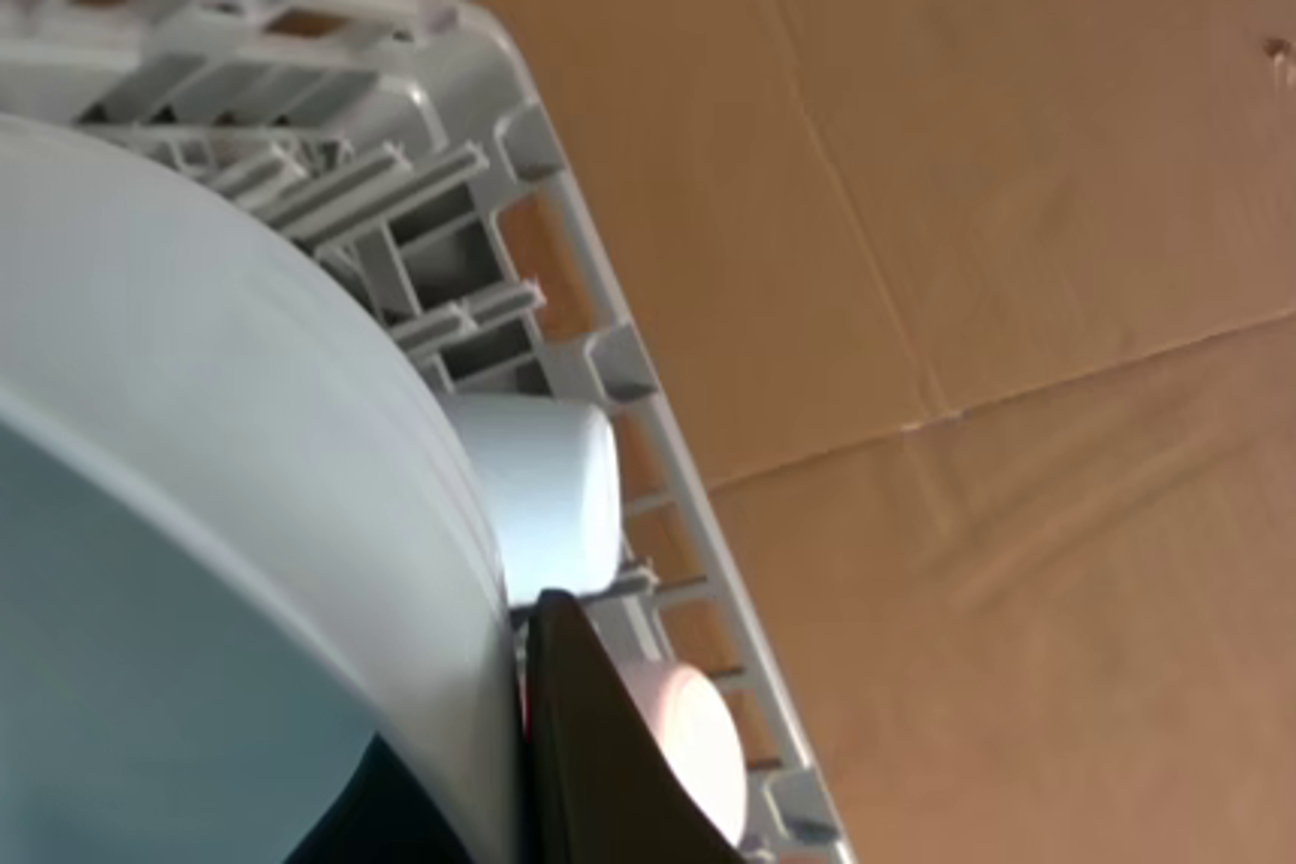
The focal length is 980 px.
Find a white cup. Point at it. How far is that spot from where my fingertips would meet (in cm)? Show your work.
Where the fingertips would meet: at (502, 677), depth: about 9.5 cm
White cup: at (536, 442), depth: about 29.5 cm
Ahead = object depth - fingertip depth = 29.5 - 9.5 = 20.0 cm
Right of the fingertips: about 1.0 cm
Down from the fingertips: about 0.3 cm
Total distance = sqrt(ahead^2 + right^2 + down^2) = sqrt(20.0^2 + 1.0^2 + 0.3^2) = 20.0 cm
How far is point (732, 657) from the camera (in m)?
0.396
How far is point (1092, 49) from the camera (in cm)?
45.6
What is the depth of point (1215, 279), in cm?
45.0
